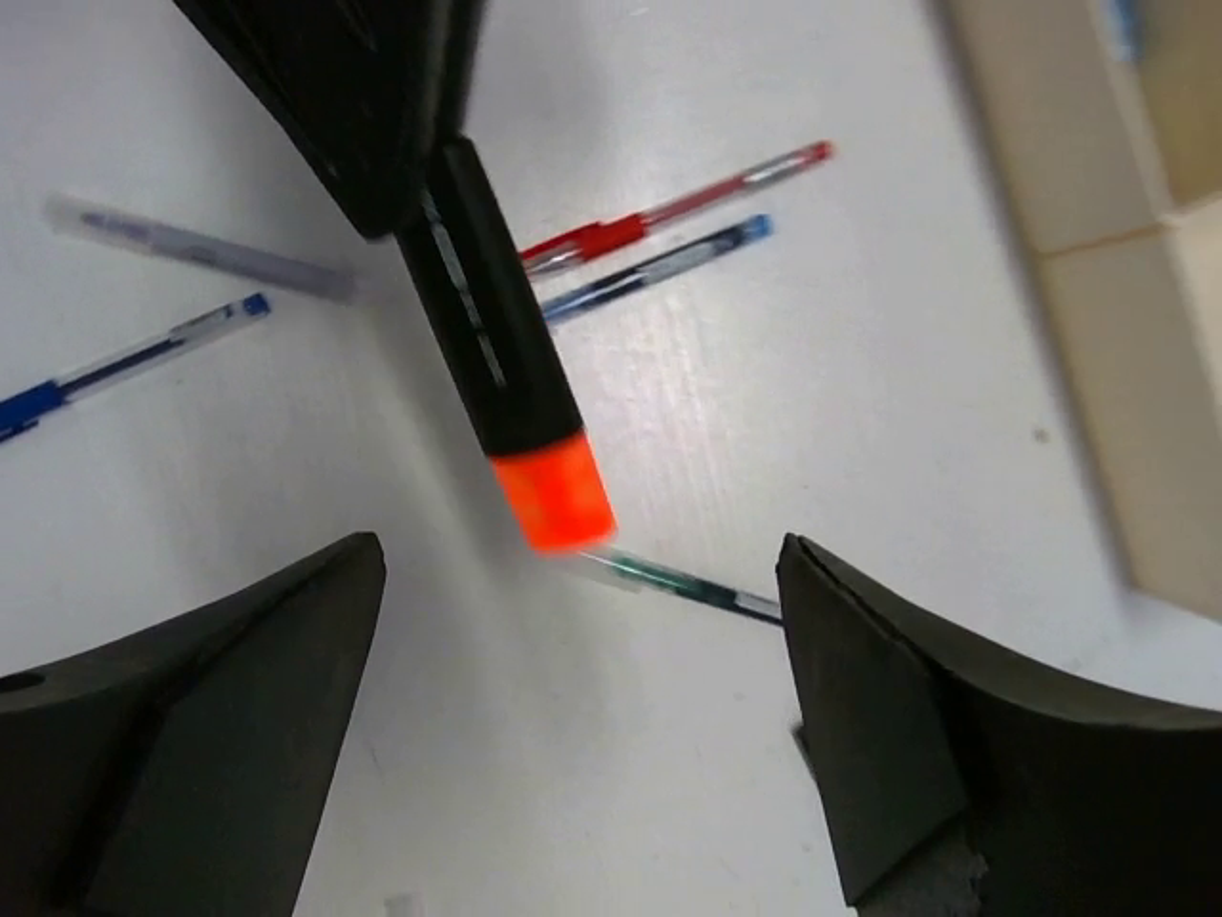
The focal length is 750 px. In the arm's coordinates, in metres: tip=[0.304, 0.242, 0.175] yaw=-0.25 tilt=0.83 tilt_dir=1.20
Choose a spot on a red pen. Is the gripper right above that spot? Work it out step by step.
Red pen: pixel (592, 239)
Where the gripper would land: (565, 521)
Offset right in the image ~ 0.019 m
Offset up in the image ~ 0.098 m
Image right, in the arm's axes = (cos(yaw), sin(yaw)) = (cos(-0.25), sin(-0.25)) = (0.969, -0.247)
Image up, in the arm's axes = (-sin(yaw), cos(yaw)) = (0.247, 0.969)
Move = offset right * image right + offset up * image up = 0.019 * (0.969, -0.247) + 0.098 * (0.247, 0.969) = (0.043, 0.090) m
Goal = tip + move = (0.304, 0.242) + (0.043, 0.090) = (0.347, 0.332) m
Length of the move = sqrt(0.043**2 + 0.090**2) = 0.100 m
Lined up (within 0.02 m)? 0.100 >= 0.02, so no
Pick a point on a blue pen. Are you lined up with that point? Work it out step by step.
Blue pen: pixel (35, 402)
Where the gripper would land: (565, 521)
Offset right in the image ~ -0.194 m
Offset up in the image ~ 0.032 m
Image right, in the arm's axes = (cos(yaw), sin(yaw)) = (cos(-0.25), sin(-0.25)) = (0.969, -0.247)
Image up, in the arm's axes = (-sin(yaw), cos(yaw)) = (0.247, 0.969)
Move = offset right * image right + offset up * image up = -0.194 * (0.969, -0.247) + 0.032 * (0.247, 0.969) = (-0.180, 0.079) m
Goal = tip + move = (0.304, 0.242) + (-0.180, 0.079) = (0.124, 0.321) m
Length of the move = sqrt((-0.180)**2 + 0.079**2) = 0.197 m
Lined up (within 0.02 m)? 0.197 >= 0.02, so no
